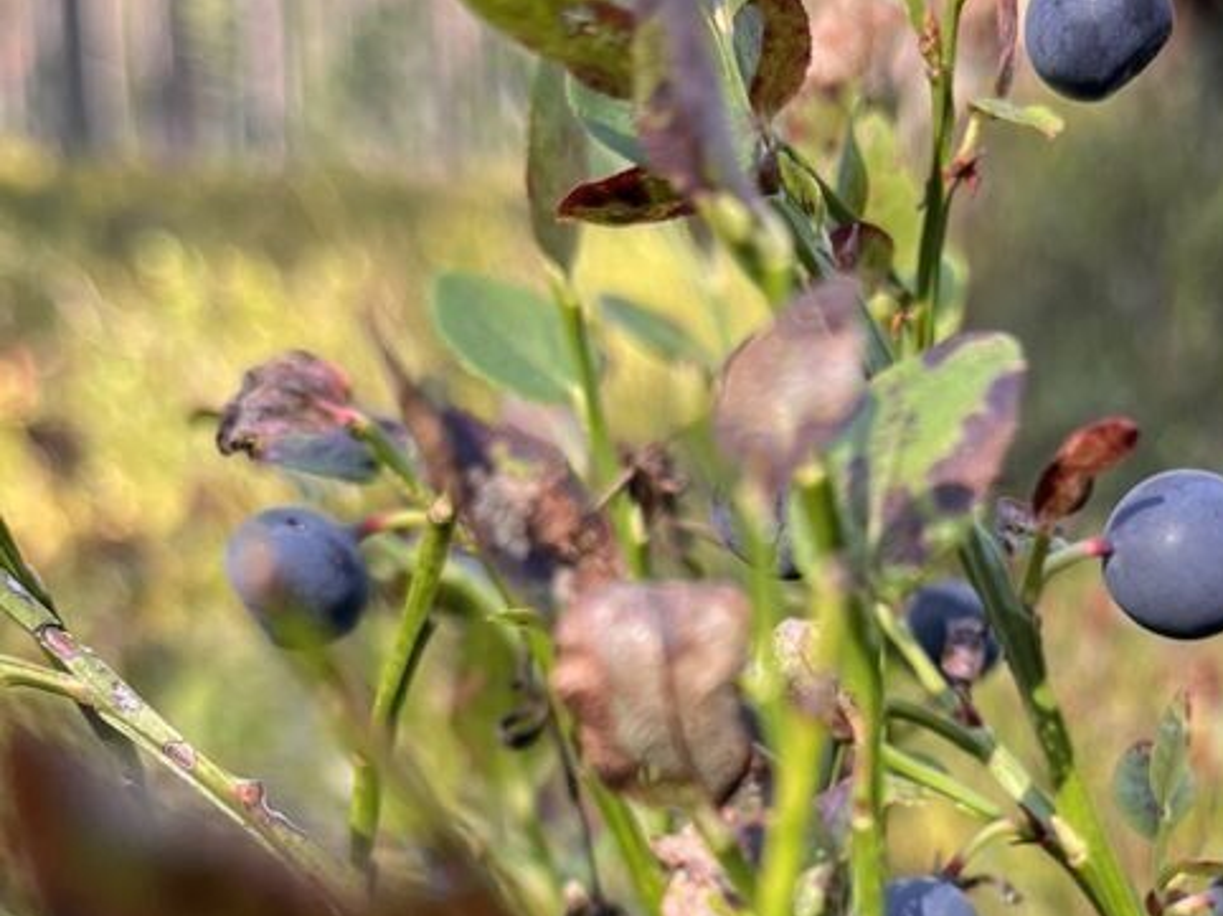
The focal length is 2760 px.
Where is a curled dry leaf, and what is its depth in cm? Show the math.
Pixel: (508, 490)
Edge pixels: (389, 369), (612, 574)
Size in the image = √((612 - 389)² + (574 - 369)²) = 303 px
Physical size ≈ 1.5 cm
Depth = focal length × physical size / size in the image = 2760 × 1.5 / 303 = 13.7 cm
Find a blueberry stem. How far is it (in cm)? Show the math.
Pixel: (397, 681)
Edge pixels: (356, 869), (442, 498)
Size in the image = √((442 - 356)² + (869 - 498)²) = 381 px
Physical size ≈ 1.9 cm
Depth = focal length × physical size / size in the image = 2760 × 1.9 / 381 = 13.8 cm
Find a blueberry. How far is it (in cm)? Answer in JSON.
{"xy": [1186, 554], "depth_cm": 13.6}
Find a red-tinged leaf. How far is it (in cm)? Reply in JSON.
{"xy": [676, 36], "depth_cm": 9.7}
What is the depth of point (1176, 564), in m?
0.137
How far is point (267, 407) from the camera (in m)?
0.149
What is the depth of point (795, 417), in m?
0.098
